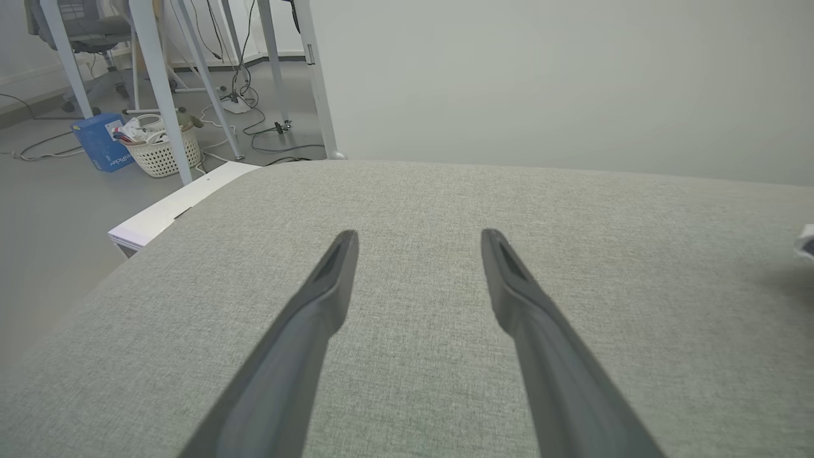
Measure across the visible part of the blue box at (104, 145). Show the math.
Physical size ≈ 21.2 cm
Opposite edges: (94, 115), (113, 170)
Apparent size = √((113 - 94)² + (170 - 115)²) = 58 px
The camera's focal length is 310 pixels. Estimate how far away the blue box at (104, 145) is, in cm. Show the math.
Depth = focal length × physical size / apparent size = 310 × 21.2 / 58 = 113.3 cm
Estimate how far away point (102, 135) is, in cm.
112.9
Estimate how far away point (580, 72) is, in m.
0.475
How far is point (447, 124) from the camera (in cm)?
57.9
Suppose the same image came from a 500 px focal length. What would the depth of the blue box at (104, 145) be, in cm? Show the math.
Depth = focal length × physical size / apparent size = 500 × 21.2 / 58 = 182.8 cm
